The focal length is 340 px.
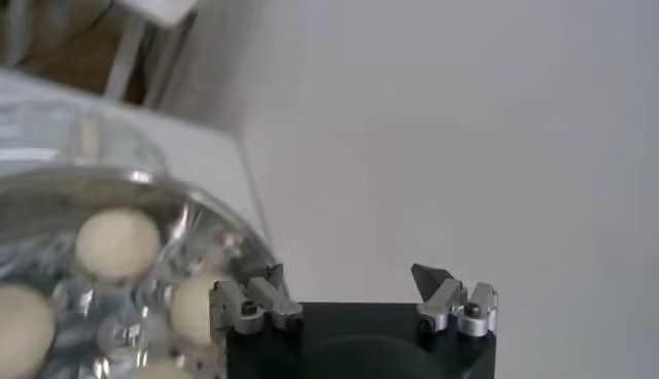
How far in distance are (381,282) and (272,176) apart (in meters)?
0.374

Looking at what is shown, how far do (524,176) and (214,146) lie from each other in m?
0.575

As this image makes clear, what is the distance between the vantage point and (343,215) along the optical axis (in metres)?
0.580

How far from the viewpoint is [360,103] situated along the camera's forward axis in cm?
57.9

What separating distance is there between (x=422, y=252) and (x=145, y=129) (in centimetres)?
54.0

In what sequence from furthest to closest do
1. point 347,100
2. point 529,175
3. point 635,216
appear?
point 347,100
point 529,175
point 635,216

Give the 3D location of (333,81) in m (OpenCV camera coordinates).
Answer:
(-0.001, -0.213, 0.653)

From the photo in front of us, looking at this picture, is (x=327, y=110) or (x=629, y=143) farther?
(x=327, y=110)

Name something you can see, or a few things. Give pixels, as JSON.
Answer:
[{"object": "basket", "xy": [115, 242]}]

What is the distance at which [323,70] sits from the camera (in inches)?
26.66

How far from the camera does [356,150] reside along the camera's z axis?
0.574 metres

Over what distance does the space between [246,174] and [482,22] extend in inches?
19.98

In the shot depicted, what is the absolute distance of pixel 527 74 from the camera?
364mm

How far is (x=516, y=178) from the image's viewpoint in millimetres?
360

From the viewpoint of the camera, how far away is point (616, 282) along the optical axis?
11.18 inches

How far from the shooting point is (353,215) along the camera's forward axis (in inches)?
22.09

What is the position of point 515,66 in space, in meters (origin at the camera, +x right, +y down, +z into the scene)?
(0.201, -0.140, 0.375)

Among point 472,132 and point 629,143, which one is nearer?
point 629,143
